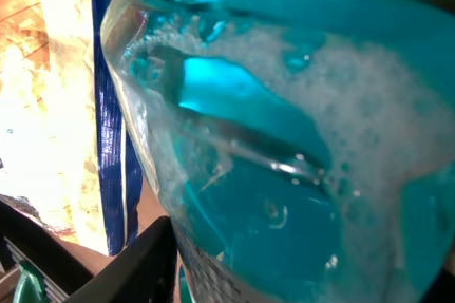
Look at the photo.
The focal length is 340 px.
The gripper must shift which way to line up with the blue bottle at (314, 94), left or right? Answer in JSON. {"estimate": "right"}
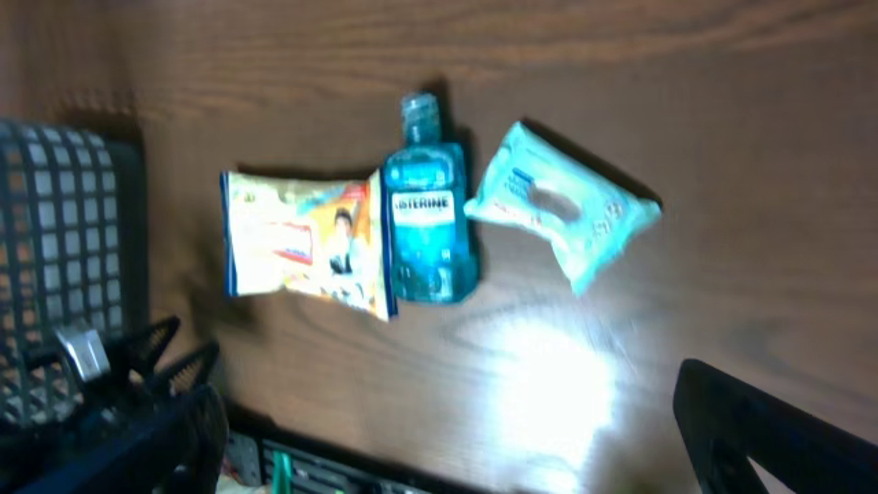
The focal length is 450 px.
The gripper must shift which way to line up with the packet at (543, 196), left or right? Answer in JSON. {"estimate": "right"}
